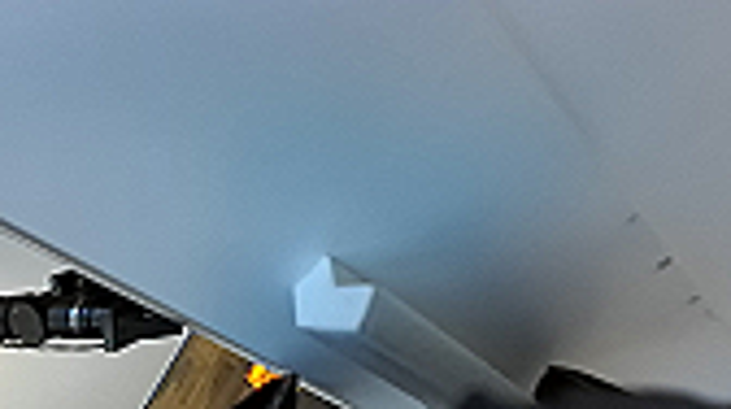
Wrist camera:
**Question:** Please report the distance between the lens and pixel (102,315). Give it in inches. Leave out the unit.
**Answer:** 17.7

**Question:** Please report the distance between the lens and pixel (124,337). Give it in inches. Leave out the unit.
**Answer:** 17.4

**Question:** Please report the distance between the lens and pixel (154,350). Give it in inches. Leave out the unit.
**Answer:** 78.1

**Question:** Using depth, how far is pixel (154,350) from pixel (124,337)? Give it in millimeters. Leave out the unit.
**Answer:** 1830

